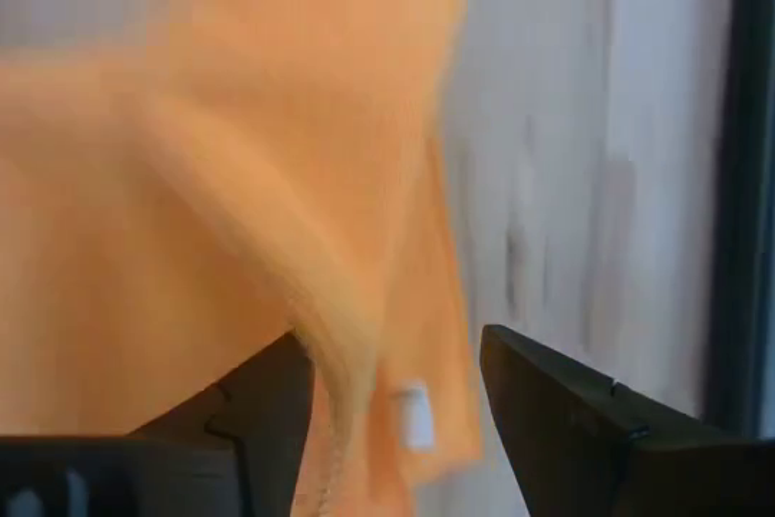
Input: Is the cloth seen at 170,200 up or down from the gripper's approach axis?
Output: Up
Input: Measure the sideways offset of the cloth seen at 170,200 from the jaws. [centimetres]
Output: Left by 6.1 cm
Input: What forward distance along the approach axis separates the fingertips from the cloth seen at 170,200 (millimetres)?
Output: 29 mm
